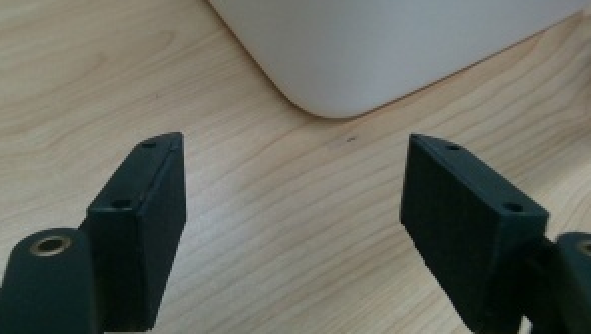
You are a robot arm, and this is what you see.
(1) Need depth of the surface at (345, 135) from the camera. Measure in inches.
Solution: Around 9.1 in.
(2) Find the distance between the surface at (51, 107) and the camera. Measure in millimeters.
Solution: Around 210 mm.
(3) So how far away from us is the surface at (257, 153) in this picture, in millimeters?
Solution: Around 218 mm.
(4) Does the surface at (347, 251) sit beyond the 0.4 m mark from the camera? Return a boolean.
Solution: False
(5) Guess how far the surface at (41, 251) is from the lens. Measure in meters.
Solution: Around 0.065 m.
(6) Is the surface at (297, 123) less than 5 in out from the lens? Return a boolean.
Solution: False
